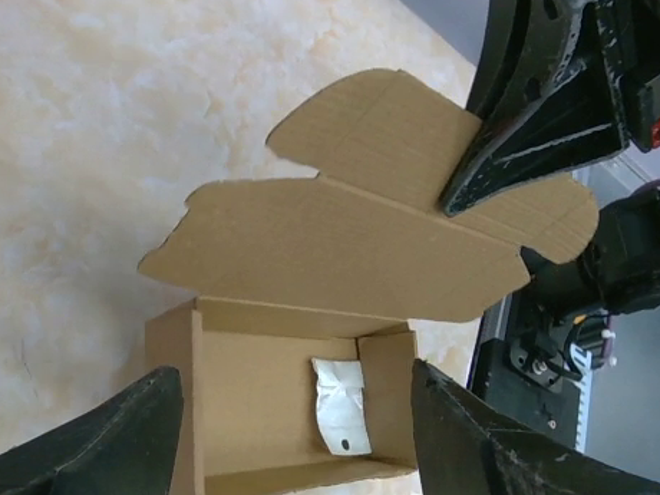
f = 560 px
To line the gripper up with the paper box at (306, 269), it needs to move 0.006 m to the right.
The forward distance from the fingertips along the approach axis to the paper box is 0.098 m.
